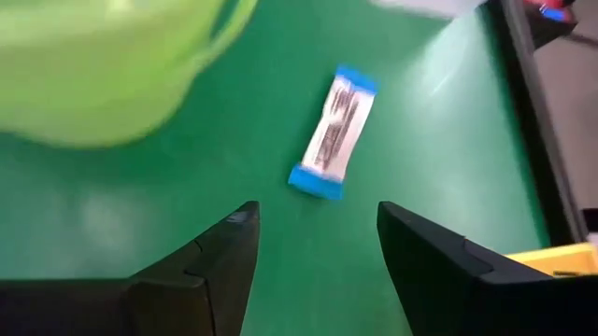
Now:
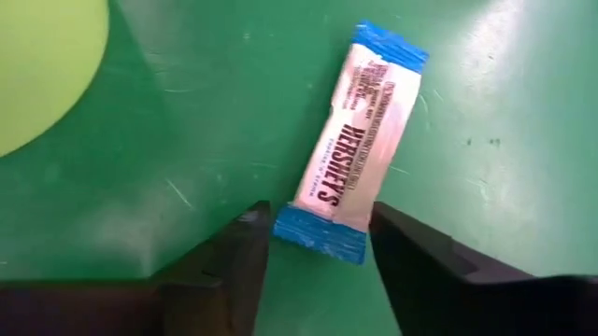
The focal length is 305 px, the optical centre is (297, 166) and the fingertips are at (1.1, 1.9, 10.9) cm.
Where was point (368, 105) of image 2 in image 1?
[343, 113]
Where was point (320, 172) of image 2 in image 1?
[316, 149]
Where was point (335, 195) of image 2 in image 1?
[325, 162]
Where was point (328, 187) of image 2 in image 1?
[320, 158]
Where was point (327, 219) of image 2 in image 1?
[320, 177]
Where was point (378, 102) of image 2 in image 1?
[349, 112]
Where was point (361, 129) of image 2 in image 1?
[341, 126]
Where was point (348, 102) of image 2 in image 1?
[332, 111]
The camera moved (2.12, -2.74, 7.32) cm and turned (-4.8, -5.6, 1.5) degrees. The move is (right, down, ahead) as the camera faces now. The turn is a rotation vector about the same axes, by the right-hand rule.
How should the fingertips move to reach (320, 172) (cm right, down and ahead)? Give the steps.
In image 1: (316, 149)
Lens distortion: small
Without the rotation = (316, 149) rotated by (4.8, 5.6, -1.5) degrees = (346, 122)
Parallax in y = 122 - 172 = -50 px
Pixels from centre = 122 - 166 = -44 px
Depth = (focal length * move down - pixels from centre * move ahead) / parallax = (305 * (-2.74) - (-44) * 7.32) / (-50) = (-835.7 - (-322.08)) / (-50) = -513.62 / (-50) = 10.3 cm
Right of the camera = (x - centre x) * depth / focal length = (320 - 297) * 10.3 / 305 = 0.8 cm
Down from the camera = (y - centre y) * depth / focal length = (172 - 166) * 10.3 / 305 = 0.2 cm
Offset = (right, down, depth) - fingertips = (0.8, 0.2, 10.3) - (1.1, 1.9, 10.9) = (-0.3, -1.7, -0.6) cm
Would the fingertips close on that exact spot? maybe
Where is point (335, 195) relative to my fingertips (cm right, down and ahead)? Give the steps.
In image 1: (325, 162)
Lens distortion: small
Without the rotation = (325, 162) rotated by (4.8, 5.6, -1.5) degrees = (355, 135)
Parallax in y = 135 - 195 = -60 px
Pixels from centre = 135 - 166 = -31 px
Depth = (focal length * move down - pixels from centre * move ahead) / parallax = (305 * (-2.74) - (-31) * 7.32) / (-60) = (-835.7 - (-226.92)) / (-60) = -608.78 / (-60) = 10.1 cm
Right of the camera = (x - centre x) * depth / focal length = (335 - 297) * 10.1 / 305 = 1.3 cm
Down from the camera = (y - centre y) * depth / focal length = (195 - 166) * 10.1 / 305 = 1.0 cm
Offset = (right, down, depth) - fingertips = (1.3, 1.0, 10.1) - (1.1, 1.9, 10.9) = (0.2, -0.9, -0.8) cm
Would the fingertips close on that exact spot? maybe
